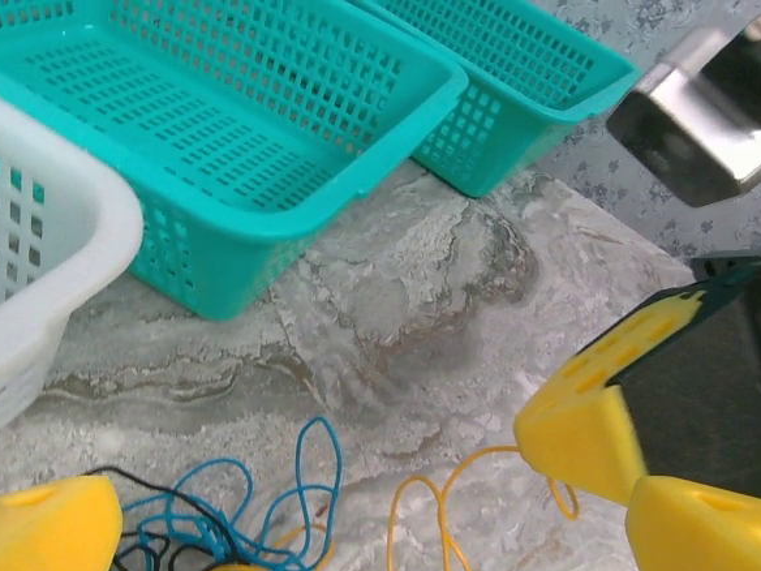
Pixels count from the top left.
lateral and vertical end effector move to the teal basket at (249, 116):
10.0 cm to the left and 3.7 cm up.
lateral and vertical end effector move to the white basket at (41, 222):
12.4 cm to the left and 2.1 cm up.
the teal basket at (249, 116) observed depth:
41.7 cm.
